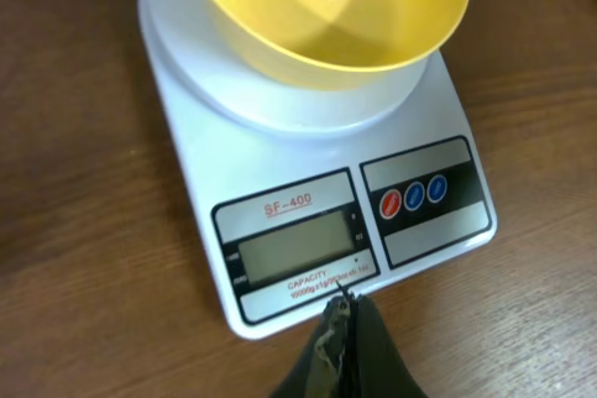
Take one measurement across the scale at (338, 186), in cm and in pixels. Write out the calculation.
Actual span ≈ 14.9 cm
Edges: (177, 154), (446, 73)
Span in pixels = √((446 - 177)² + (154 - 73)²) = 281 px
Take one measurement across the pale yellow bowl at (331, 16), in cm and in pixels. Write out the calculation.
Actual span ≈ 9.4 cm
Edges: (216, 21), (459, 21)
Span in pixels = 459 - 216 = 243 px
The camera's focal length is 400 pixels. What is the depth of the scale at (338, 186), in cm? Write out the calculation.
Distance = focal length × actual span / span in pixels = 400 × 14.9 / 281 = 21.2 cm
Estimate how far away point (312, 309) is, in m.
0.185
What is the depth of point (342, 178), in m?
0.198
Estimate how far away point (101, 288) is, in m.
0.174
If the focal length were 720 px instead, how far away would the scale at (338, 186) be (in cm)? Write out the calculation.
Distance = focal length × actual span / span in pixels = 720 × 14.9 / 281 = 38.2 cm
